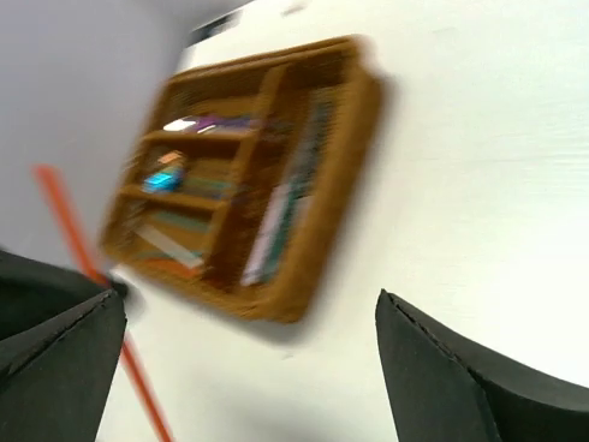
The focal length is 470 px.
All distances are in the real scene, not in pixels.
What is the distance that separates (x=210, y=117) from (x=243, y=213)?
0.216 meters

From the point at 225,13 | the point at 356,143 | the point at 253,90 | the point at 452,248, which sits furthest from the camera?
the point at 225,13

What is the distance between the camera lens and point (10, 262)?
20.9 cm

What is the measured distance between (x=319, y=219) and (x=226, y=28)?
48.8 centimetres

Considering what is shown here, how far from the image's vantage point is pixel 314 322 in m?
0.444

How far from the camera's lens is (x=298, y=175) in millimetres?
510

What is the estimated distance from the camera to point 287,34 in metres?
0.654

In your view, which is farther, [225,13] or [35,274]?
[225,13]

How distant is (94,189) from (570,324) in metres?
0.709

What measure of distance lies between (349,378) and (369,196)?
0.172m

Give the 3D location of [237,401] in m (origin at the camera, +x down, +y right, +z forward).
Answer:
(0.186, -0.059, 0.470)

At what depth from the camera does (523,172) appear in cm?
36.9

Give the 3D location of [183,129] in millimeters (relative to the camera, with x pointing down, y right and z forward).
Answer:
(-134, -163, 692)

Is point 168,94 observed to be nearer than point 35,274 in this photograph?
No

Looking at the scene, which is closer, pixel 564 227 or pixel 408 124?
pixel 564 227

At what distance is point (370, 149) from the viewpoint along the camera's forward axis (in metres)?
0.480

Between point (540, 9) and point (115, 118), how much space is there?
2.127 feet

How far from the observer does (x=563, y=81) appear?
0.377 meters

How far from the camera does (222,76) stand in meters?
0.627

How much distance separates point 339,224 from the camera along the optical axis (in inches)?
18.41

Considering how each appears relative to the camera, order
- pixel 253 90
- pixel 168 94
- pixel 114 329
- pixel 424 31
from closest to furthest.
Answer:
pixel 114 329 < pixel 424 31 < pixel 253 90 < pixel 168 94

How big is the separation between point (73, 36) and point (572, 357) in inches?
31.49

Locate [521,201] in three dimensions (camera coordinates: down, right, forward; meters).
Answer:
(-0.014, 0.169, 0.362)
